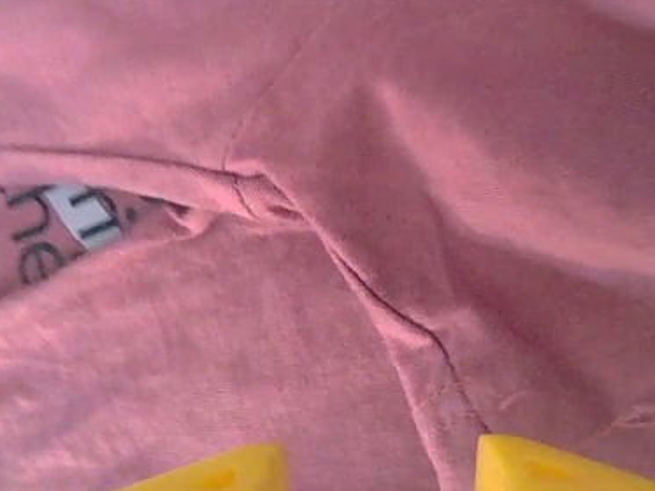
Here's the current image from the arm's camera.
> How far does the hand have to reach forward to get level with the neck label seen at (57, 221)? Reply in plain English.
Still 0.084 m.
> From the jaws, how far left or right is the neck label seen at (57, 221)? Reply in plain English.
From here, 0.080 m to the left.
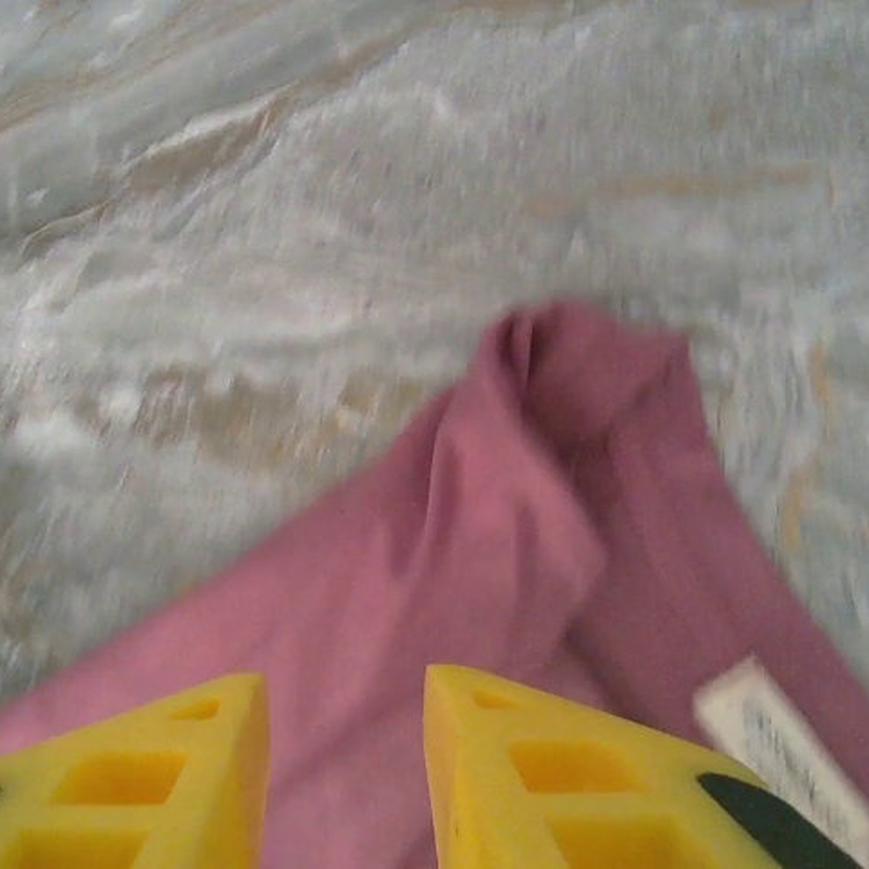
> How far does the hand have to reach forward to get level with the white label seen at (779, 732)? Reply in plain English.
Still 0.041 m.
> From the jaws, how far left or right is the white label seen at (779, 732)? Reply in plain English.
From here, 0.095 m to the right.
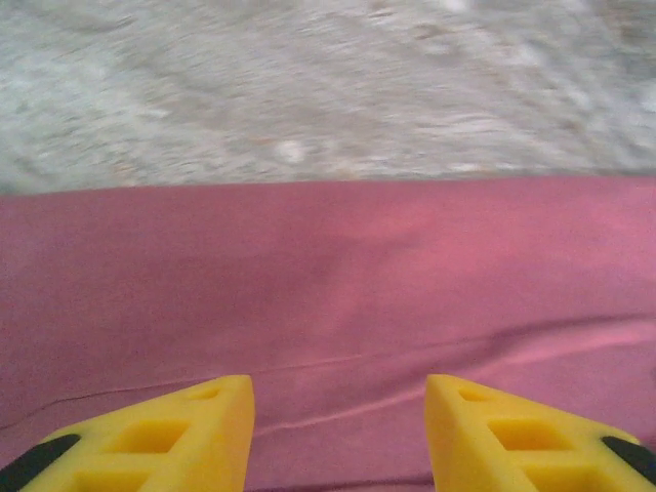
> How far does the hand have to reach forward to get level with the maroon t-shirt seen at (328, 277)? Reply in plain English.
Still 0.073 m.
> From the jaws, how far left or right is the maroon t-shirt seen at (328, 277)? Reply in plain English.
From here, 0.004 m to the left.
